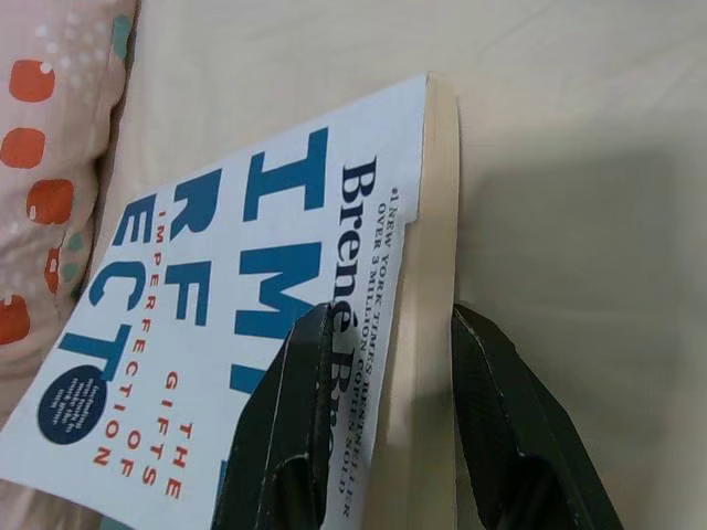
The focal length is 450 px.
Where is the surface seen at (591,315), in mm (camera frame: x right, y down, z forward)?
(49, 11, 92)

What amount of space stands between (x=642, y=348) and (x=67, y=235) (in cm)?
32.7

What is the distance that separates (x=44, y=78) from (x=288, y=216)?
9.22 inches

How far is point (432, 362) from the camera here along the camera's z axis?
0.317 feet

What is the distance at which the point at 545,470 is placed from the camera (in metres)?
0.067

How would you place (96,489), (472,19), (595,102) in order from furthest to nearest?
(96,489) > (472,19) > (595,102)

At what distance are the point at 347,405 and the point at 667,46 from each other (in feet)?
0.325

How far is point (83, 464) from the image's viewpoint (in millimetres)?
167

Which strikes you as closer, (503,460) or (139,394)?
(503,460)

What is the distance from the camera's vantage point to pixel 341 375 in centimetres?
10.6

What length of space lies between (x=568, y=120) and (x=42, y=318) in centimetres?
32.6

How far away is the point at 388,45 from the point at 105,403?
166mm

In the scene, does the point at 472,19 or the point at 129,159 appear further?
the point at 129,159

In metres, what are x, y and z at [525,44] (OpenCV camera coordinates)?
(0.041, -0.051, 0.106)

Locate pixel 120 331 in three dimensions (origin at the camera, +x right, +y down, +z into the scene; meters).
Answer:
(-0.098, 0.030, 0.190)

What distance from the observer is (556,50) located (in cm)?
10.2

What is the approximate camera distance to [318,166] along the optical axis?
13.2cm

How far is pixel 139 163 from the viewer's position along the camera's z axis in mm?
270

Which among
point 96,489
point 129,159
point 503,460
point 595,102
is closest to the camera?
point 503,460

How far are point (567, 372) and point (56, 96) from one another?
31.6cm

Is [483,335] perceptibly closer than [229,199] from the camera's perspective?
Yes

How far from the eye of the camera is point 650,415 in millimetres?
84

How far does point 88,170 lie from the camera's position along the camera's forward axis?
0.996 ft
